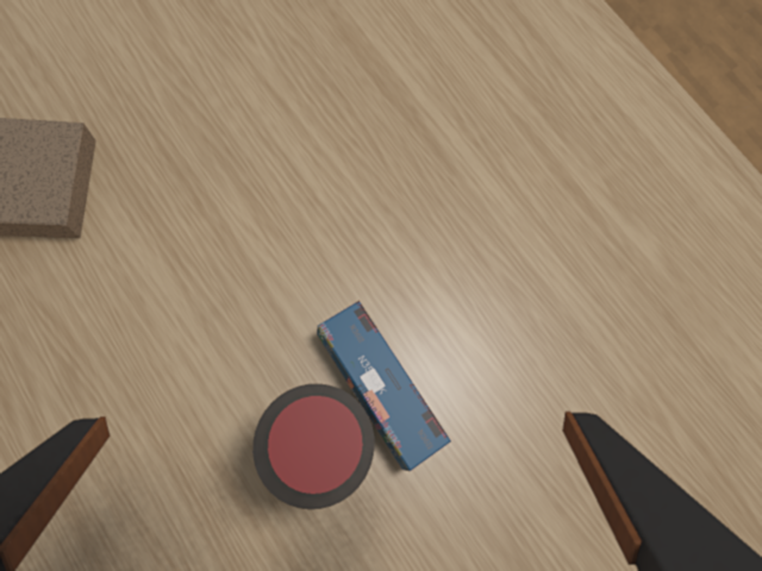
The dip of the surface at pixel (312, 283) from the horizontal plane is 0 deg.
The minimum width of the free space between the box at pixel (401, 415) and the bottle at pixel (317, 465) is 0.9cm.
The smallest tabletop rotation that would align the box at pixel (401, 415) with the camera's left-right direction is 57 deg.
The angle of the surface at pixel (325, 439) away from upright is 90 deg.
